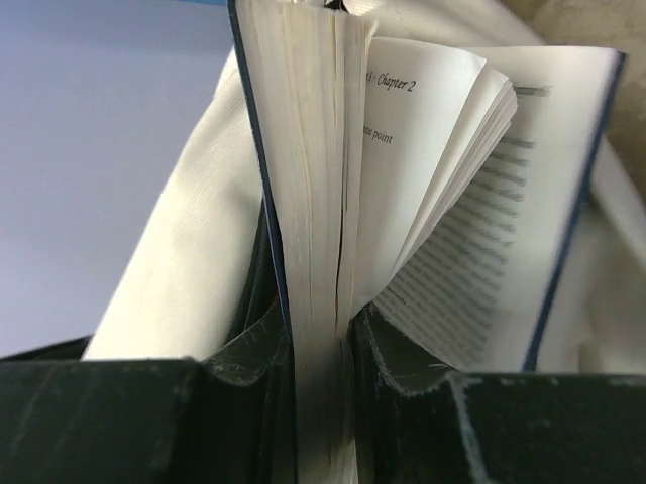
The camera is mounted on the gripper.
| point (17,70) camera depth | 18.4 inches |
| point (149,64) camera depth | 20.9 inches |
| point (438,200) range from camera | 4.7 inches |
